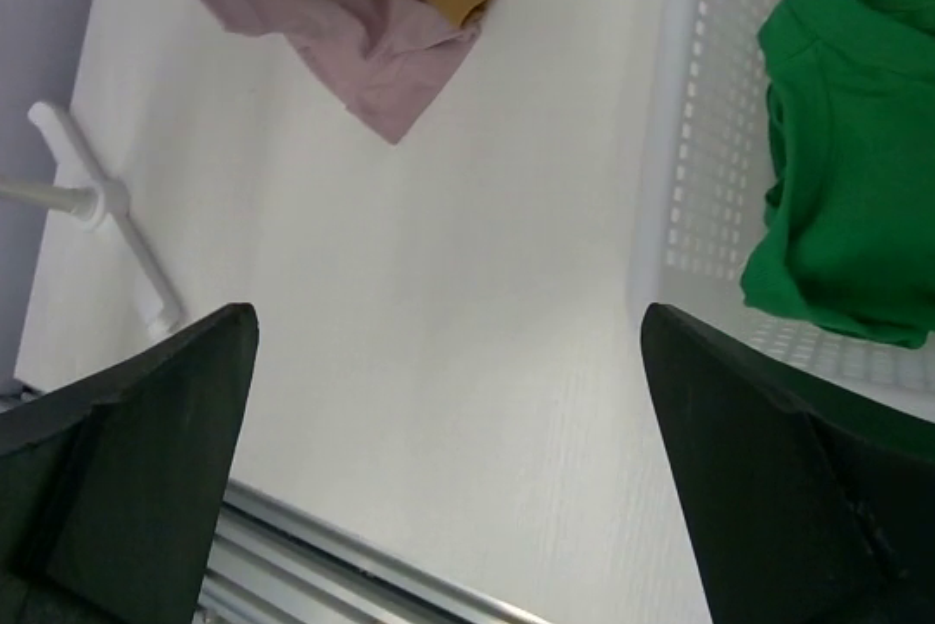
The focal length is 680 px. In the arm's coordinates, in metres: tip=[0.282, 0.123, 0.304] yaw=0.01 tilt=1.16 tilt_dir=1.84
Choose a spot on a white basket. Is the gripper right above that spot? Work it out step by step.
White basket: pixel (674, 151)
Spot straight below the gripper: (716, 352)
Offset right in the picture ≈ 0.010 m, after correcting for the viewing angle (in raw pixels, the point is left of the landing spot)
Offset up in the picture ≈ 0.090 m
Picture right, in the arm's axes = (cos(yaw), sin(yaw)) = (cos(0.01), sin(0.01)) = (1.000, 0.010)
Picture up, in the arm's axes = (-sin(yaw), cos(yaw)) = (-0.010, 1.000)
Move = offset right × picture right + offset up × picture up = 0.010 × (1.000, 0.010) + 0.090 × (-0.010, 1.000) = (0.009, 0.090) m
New position = tip + move = (0.282, 0.123) + (0.009, 0.090) = (0.291, 0.213) m
Distance to move = √(0.009² + 0.090²) = 0.090 m
Lined up (within 0.02 m)? 0.090 ≥ 0.02, so no
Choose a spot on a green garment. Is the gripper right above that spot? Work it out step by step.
Green garment: pixel (882, 151)
Spot straight below the gripper: (716, 352)
Offset right in the picture ≈ 0.095 m
Offset up in the picture ≈ 0.087 m
Picture right, in the arm's axes = (cos(yaw), sin(yaw)) = (cos(0.01), sin(0.01)) = (1.000, 0.010)
Picture up, in the arm's axes = (-sin(yaw), cos(yaw)) = (-0.010, 1.000)
Move = offset right × picture right + offset up × picture up = 0.095 × (1.000, 0.010) + 0.087 × (-0.010, 1.000) = (0.094, 0.088) m
New position = tip + move = (0.282, 0.123) + (0.094, 0.088) = (0.376, 0.211) m
Distance to move = √(0.094² + 0.088²) = 0.129 m
Lined up (within 0.02 m)? 0.129 ≥ 0.02, so no
